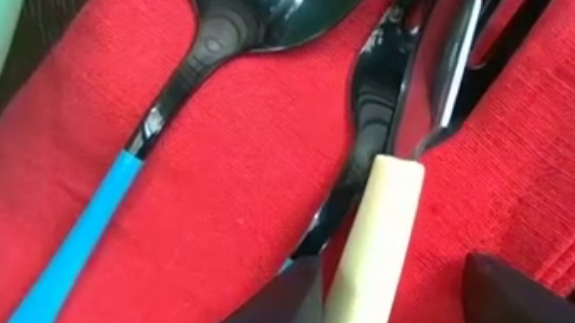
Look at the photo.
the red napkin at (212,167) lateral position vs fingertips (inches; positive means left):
+1.5
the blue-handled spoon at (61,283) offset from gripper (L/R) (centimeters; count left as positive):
+7.1
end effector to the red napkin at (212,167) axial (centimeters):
1.2
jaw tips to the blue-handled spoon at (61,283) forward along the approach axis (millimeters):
6
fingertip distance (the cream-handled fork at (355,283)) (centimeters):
1.3
